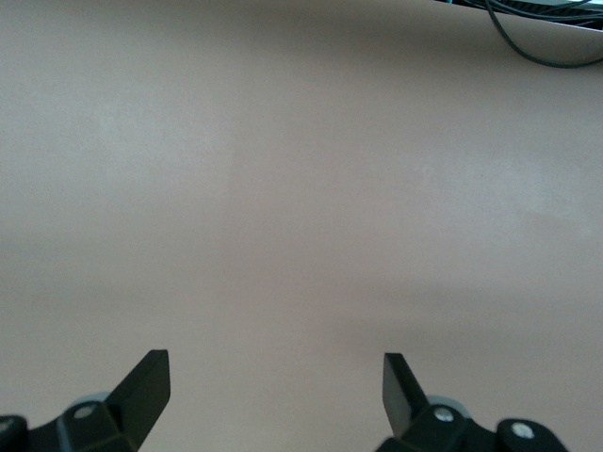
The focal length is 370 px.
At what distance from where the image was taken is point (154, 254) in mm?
556

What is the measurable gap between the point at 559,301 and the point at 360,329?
0.327 m

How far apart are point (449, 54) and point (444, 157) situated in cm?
15.5

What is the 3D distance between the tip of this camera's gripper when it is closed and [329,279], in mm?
409

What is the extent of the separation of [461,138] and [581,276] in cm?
30.0

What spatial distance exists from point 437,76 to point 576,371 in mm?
531

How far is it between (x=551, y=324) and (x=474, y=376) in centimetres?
15.1

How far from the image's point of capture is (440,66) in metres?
0.546

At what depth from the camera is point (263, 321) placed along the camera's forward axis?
0.571 meters

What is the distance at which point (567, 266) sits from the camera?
0.581 meters

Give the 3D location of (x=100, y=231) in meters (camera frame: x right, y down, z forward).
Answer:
(-0.309, 0.006, 0.550)

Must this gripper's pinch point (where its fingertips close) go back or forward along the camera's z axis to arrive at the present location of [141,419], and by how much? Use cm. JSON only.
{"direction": "back", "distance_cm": 3.9}

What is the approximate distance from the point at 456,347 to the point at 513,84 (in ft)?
1.384

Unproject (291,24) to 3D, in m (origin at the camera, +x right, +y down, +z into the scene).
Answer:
(-0.018, -0.298, 0.533)

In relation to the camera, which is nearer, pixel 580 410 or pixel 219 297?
pixel 219 297

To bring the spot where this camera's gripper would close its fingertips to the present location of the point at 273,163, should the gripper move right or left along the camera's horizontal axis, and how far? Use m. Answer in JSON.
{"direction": "left", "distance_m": 0.035}

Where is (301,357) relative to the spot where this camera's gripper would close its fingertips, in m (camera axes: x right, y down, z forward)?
(0.006, 0.147, 0.415)

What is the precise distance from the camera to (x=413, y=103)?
0.549 metres

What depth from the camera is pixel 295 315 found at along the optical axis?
57.2cm

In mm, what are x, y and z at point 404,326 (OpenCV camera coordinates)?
(161, 158, 580)

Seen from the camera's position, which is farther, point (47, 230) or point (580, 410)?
point (580, 410)

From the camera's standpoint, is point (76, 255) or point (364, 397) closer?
point (76, 255)

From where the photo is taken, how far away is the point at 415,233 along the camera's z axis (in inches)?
22.33

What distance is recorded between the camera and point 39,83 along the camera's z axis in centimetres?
52.8

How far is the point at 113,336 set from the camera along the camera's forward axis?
1.854 ft
